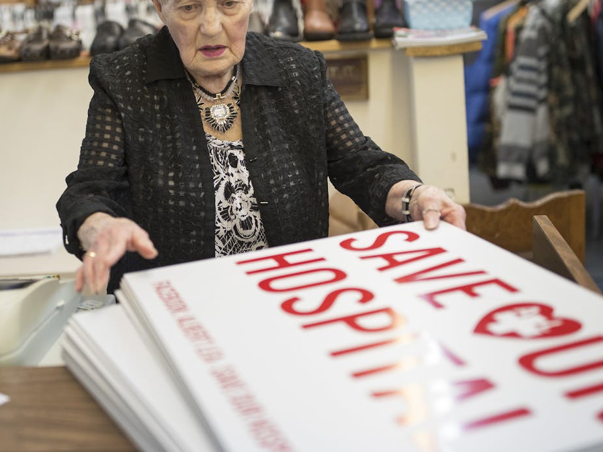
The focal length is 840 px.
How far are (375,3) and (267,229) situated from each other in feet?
5.43

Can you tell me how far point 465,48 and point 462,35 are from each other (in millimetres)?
48

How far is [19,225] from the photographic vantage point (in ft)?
10.8

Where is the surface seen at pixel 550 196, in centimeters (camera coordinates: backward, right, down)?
(-206, 61, -7)

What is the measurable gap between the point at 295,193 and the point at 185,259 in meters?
0.25

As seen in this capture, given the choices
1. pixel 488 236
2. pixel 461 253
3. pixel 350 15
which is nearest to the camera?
pixel 461 253

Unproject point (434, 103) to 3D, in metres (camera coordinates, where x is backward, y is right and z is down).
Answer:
(-3.00, 0.48, -0.44)

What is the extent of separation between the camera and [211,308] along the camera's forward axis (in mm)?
1018

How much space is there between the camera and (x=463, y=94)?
298cm

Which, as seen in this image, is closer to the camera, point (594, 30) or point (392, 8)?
point (392, 8)

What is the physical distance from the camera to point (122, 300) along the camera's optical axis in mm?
1095

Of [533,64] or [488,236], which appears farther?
[533,64]

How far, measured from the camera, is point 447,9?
294 cm

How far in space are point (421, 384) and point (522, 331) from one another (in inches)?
6.4

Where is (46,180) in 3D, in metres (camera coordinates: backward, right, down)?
(-3.25, -1.00, -0.18)

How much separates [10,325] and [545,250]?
2.50 feet

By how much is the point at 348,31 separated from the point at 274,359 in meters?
2.24

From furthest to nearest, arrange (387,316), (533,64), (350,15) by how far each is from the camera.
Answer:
(533,64)
(350,15)
(387,316)

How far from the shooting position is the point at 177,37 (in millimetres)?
1508

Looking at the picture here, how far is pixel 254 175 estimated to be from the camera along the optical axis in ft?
5.28

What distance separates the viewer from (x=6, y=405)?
958mm

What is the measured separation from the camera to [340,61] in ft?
10.1

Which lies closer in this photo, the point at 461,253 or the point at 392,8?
the point at 461,253
